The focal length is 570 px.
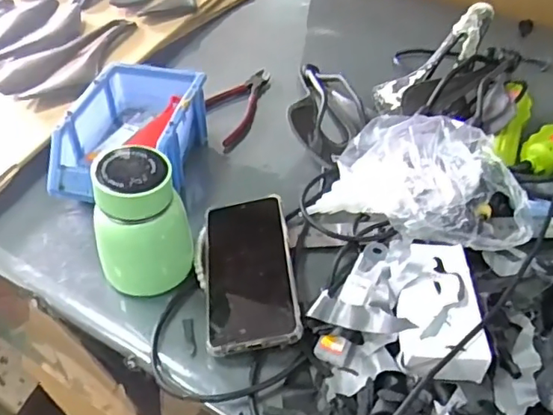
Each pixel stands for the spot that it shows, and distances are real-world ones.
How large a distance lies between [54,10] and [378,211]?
0.627 meters

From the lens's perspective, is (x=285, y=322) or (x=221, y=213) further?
(x=221, y=213)

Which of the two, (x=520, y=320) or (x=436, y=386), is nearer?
(x=436, y=386)

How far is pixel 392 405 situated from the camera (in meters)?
0.424

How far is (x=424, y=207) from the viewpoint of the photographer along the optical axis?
0.529m

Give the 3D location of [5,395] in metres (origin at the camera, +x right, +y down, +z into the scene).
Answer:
(-0.547, 0.381, 1.159)

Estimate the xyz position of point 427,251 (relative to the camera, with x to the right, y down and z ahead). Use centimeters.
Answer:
(13.6, 4.0, 51.5)

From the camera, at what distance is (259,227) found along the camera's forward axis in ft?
1.801

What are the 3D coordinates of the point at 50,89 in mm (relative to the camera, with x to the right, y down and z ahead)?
(-279, -145, 707)

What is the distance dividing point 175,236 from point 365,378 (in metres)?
0.204

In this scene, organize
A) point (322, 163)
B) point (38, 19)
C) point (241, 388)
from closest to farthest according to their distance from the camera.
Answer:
point (241, 388) → point (322, 163) → point (38, 19)

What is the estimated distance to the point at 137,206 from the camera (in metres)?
0.451

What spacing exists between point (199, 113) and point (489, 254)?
1.138ft

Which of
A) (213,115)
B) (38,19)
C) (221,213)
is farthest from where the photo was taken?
(38,19)

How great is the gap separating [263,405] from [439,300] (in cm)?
16.8

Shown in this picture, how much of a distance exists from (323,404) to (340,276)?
0.119 meters

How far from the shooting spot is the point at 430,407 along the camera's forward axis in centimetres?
43.0

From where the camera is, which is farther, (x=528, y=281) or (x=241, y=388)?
(x=528, y=281)

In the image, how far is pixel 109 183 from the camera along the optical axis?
0.446 m

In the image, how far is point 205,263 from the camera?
52.6cm

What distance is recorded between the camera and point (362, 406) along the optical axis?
432 millimetres

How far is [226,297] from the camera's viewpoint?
49.1 centimetres

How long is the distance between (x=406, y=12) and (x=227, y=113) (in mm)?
301
